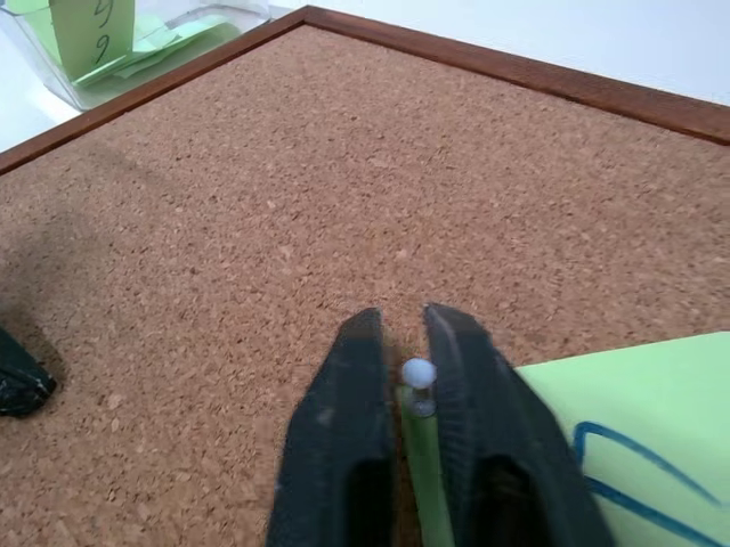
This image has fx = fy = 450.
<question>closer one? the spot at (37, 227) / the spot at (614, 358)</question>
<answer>spot at (614, 358)</answer>
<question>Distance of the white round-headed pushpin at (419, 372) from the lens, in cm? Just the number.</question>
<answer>8.8</answer>
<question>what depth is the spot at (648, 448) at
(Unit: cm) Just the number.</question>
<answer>8.5</answer>
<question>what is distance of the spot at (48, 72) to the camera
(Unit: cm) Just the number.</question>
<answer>27.5</answer>
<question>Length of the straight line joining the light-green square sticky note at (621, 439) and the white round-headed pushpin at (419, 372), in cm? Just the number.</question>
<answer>4.2</answer>
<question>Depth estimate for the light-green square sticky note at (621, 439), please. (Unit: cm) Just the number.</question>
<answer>8.7</answer>
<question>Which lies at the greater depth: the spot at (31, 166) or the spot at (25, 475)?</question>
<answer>spot at (31, 166)</answer>
